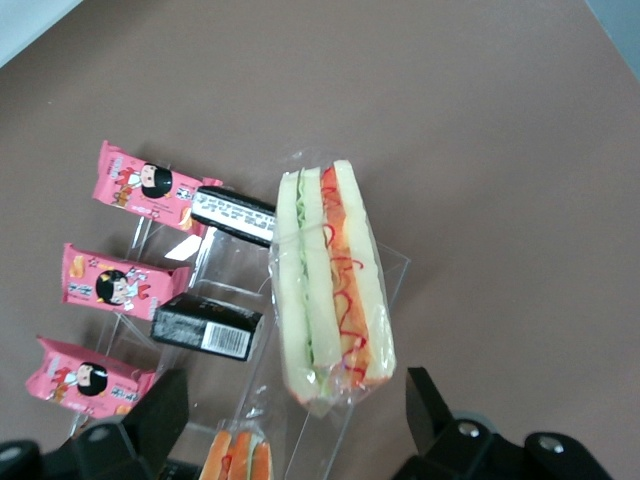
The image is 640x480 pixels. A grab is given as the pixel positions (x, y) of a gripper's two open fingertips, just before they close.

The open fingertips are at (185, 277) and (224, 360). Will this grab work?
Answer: Yes

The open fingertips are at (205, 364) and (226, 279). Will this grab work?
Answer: Yes

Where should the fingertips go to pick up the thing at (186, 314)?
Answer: [[201, 268], [229, 374]]

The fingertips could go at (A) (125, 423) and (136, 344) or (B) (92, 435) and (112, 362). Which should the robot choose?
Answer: A

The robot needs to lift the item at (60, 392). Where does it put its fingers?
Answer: [[112, 416], [120, 344]]

